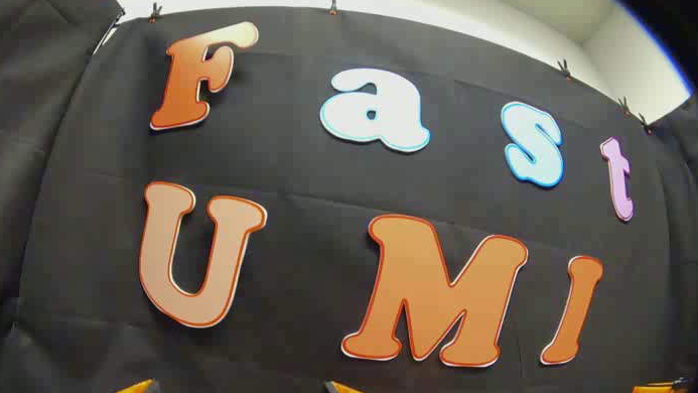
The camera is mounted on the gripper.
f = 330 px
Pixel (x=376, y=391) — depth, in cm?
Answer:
48.0 cm
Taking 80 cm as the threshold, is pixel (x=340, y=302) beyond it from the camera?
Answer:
No
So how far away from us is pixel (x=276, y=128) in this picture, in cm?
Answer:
57.6 cm
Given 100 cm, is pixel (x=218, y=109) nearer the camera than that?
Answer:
Yes
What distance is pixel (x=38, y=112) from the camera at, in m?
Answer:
0.464 m
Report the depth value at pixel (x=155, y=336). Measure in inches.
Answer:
18.9 in
